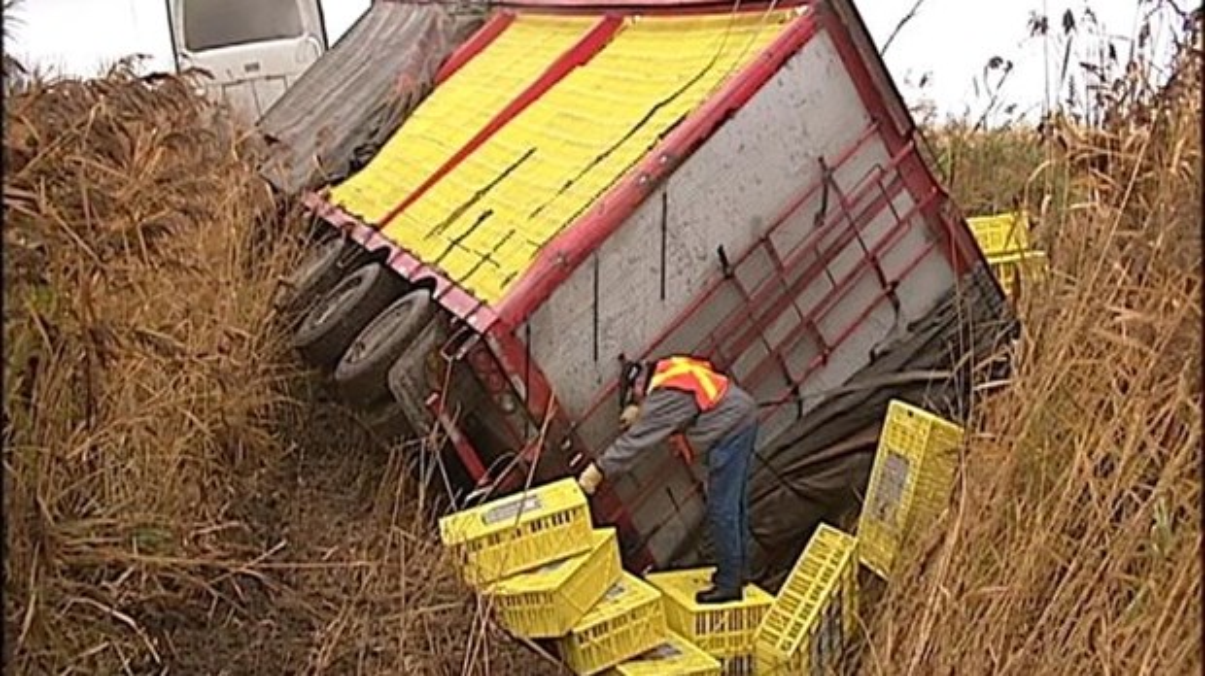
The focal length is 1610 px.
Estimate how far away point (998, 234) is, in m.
6.32
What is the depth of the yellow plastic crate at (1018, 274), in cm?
452.0
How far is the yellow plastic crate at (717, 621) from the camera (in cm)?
459.8
